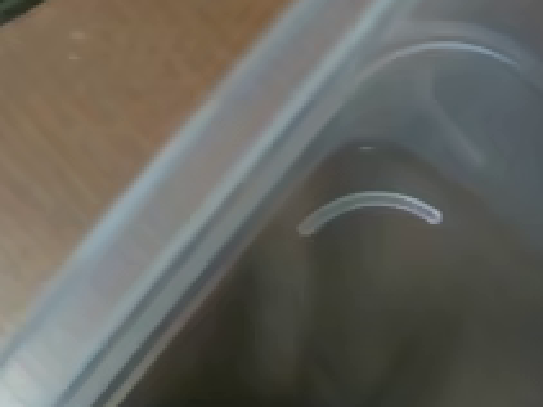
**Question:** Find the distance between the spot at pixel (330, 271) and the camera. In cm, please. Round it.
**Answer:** 19 cm

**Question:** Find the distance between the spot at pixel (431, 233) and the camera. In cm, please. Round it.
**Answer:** 19 cm

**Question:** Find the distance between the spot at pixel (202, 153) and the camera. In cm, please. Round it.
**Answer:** 19 cm

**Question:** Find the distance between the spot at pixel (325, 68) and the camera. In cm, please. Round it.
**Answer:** 19 cm

